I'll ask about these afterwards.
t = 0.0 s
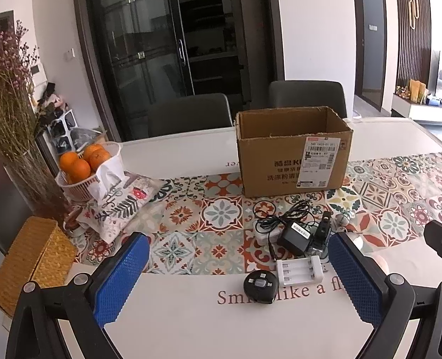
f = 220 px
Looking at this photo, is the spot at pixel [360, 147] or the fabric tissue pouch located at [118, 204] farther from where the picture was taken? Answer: the spot at pixel [360, 147]
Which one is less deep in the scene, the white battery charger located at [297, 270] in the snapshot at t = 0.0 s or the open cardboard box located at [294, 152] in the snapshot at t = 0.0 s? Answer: the white battery charger
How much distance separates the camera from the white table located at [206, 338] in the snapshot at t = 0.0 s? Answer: approx. 268 millimetres
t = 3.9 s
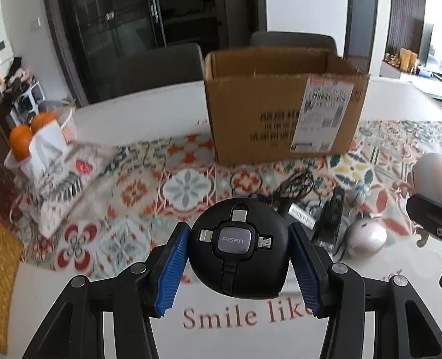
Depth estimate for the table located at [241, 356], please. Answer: approx. 173 millimetres
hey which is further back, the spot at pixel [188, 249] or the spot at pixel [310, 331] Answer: the spot at pixel [310, 331]
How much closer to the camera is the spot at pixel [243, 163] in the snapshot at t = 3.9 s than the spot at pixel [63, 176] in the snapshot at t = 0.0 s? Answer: 263 millimetres
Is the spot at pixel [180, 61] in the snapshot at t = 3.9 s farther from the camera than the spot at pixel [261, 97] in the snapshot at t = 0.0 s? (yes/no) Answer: no
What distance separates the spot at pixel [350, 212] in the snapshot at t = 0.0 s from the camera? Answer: approx. 386 millimetres
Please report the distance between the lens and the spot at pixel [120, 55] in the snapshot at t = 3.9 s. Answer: approx. 1366 millimetres
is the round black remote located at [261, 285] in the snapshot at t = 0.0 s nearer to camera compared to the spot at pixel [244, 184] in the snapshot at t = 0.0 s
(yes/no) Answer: yes
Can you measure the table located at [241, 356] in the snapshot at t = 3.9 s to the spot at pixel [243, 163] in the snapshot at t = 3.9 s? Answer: approx. 276 millimetres
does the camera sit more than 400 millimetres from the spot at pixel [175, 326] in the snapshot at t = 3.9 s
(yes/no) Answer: no
